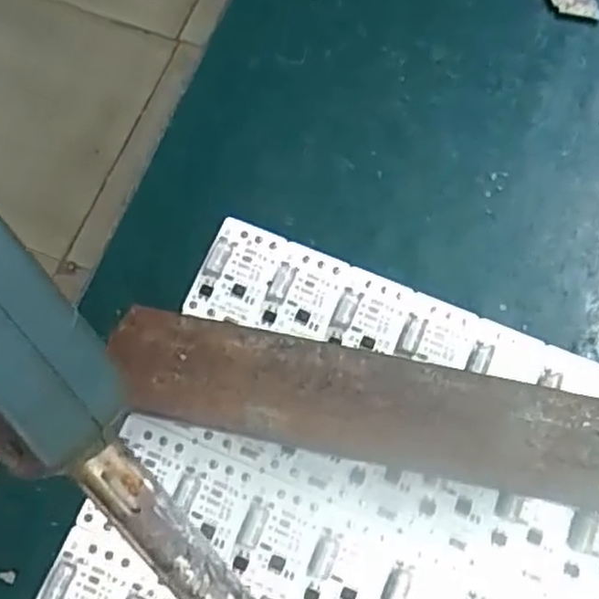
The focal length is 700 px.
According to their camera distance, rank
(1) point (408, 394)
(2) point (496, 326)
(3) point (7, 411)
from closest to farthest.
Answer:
(3) point (7, 411), (1) point (408, 394), (2) point (496, 326)

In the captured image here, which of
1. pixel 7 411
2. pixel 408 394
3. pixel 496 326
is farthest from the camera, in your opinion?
pixel 496 326

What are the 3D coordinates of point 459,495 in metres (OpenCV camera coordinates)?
(0.055, 0.066, 0.238)

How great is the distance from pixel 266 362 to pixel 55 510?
0.291 feet

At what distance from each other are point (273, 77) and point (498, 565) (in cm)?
20.2

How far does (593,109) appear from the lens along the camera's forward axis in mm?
275

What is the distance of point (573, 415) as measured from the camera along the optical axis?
22.2 centimetres

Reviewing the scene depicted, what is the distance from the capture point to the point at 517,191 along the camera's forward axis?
268 millimetres

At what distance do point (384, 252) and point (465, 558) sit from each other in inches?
4.30

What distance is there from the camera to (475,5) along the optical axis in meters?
0.283

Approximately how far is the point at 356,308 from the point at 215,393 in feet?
0.195

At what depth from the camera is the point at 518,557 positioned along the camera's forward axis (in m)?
0.232

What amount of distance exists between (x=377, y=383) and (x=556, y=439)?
6.0cm

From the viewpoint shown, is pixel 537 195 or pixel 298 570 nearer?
pixel 298 570

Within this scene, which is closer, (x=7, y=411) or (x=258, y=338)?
(x=7, y=411)

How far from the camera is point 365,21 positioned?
28.9cm

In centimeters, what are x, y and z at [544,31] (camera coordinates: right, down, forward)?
(10.2, -11.2, 28.3)

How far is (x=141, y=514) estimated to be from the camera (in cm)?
16.5

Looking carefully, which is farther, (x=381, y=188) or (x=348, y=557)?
(x=381, y=188)

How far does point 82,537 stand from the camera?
0.796 feet

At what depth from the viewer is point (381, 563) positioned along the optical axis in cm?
23.5

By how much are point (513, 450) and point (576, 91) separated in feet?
0.494

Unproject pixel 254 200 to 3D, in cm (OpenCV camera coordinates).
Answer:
(-1.7, -3.8, 26.9)
